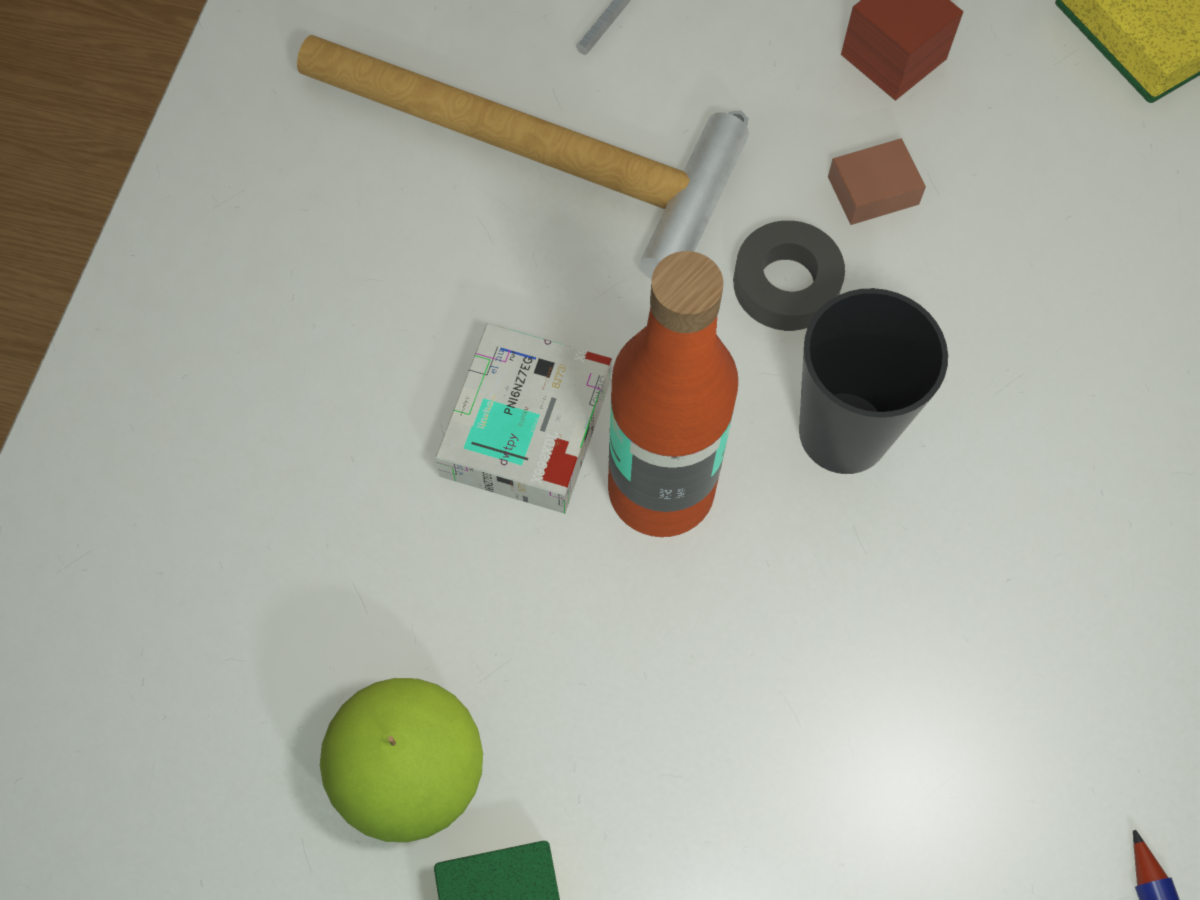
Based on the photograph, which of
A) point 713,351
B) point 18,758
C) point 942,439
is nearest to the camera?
point 713,351

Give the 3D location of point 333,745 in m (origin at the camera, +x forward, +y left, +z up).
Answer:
(0.715, 0.127, -0.141)

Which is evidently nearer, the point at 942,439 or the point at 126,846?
the point at 126,846

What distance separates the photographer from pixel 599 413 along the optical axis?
85.1cm

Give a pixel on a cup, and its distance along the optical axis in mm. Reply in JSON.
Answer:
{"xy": [868, 373], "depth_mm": 831}

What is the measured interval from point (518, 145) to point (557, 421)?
18.9 centimetres

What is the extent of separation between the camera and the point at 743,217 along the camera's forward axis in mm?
904

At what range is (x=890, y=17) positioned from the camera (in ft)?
2.966

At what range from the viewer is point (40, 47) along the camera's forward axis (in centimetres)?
203.4

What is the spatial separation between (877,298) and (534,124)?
9.87 inches

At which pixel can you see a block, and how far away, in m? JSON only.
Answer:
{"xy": [876, 181], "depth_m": 0.890}

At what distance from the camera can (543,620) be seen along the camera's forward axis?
31.68 inches

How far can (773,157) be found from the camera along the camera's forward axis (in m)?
0.921

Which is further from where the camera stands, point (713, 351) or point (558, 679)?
point (558, 679)

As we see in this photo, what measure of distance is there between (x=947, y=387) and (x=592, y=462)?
8.24 inches

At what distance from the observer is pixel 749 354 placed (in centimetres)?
86.8

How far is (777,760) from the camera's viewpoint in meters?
0.776

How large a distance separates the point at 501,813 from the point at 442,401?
23.5 centimetres

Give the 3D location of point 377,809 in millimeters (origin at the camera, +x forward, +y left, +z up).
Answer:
(704, 104, -169)
